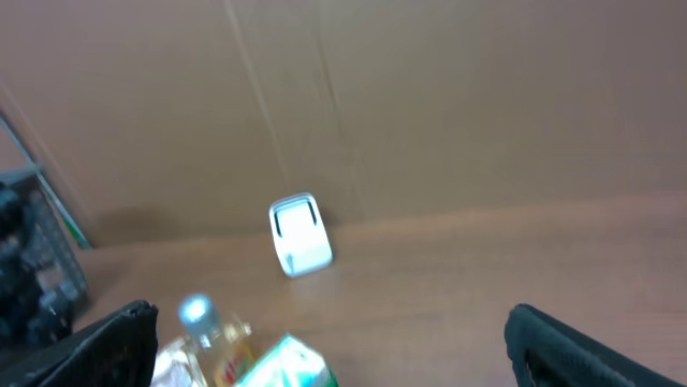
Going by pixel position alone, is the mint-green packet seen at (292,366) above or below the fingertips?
below

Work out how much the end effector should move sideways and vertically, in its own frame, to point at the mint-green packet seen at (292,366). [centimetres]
4.2 centimetres to the left; 18.9 centimetres down

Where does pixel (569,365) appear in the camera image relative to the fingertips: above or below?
below

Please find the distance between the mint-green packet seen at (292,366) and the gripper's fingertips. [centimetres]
23.7 centimetres

